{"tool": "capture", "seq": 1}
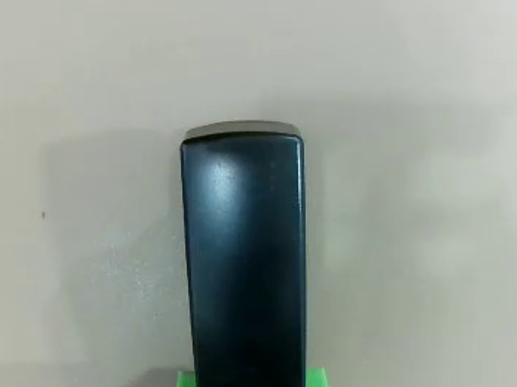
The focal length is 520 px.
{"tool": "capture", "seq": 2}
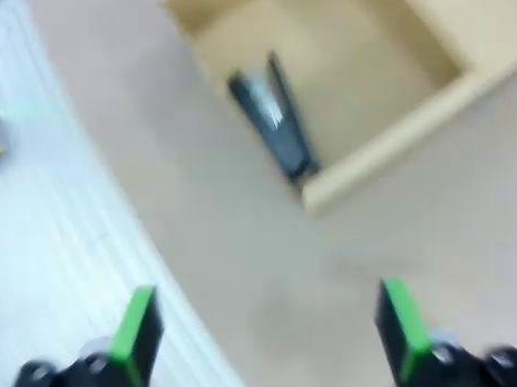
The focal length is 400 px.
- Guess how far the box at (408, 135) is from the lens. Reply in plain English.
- That's 11.6 inches.
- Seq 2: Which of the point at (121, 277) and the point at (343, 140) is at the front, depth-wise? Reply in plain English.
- Should be the point at (343, 140).
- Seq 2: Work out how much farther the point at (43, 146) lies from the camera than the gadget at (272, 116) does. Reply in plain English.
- 7.5 inches, approximately.
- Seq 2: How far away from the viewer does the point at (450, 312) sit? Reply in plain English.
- The depth is 14.2 inches.
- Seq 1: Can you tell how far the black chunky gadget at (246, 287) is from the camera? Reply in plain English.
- It's roughly 4.5 inches from the lens.
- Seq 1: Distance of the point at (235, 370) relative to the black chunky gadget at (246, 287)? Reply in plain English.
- The distance is about 0.8 inches.
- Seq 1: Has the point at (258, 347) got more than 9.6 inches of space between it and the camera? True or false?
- false
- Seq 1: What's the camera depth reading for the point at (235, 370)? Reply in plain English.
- About 4.6 inches from the camera.
